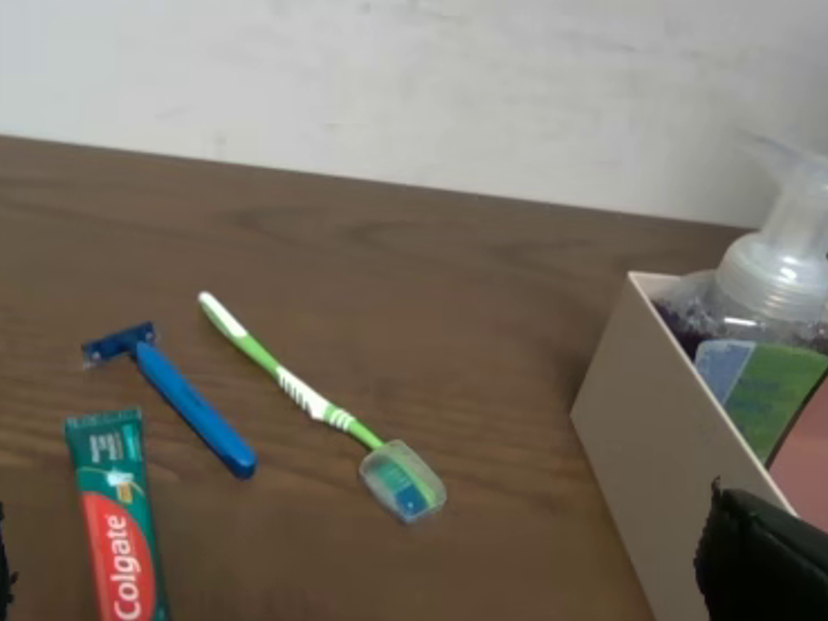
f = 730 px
Does the toothpaste tube at (102, 436) lie left or right of the jaws? Reply in plain English. Answer: From the hand's current position, the toothpaste tube at (102, 436) is to the left.
How much approach distance remains between the fingertips and the green-and-white toothbrush at (407, 487)? Reply in plain English. Answer: Along the tool axis, the green-and-white toothbrush at (407, 487) sits beyond the tool tip by 6.8 inches.
How far sideways must you move the gripper to be aligned with the green-and-white toothbrush at (407, 487)? Reply in plain English. Answer: Seen from the wrist camera, the green-and-white toothbrush at (407, 487) is offset from the fingertips by 1.1 inches right.
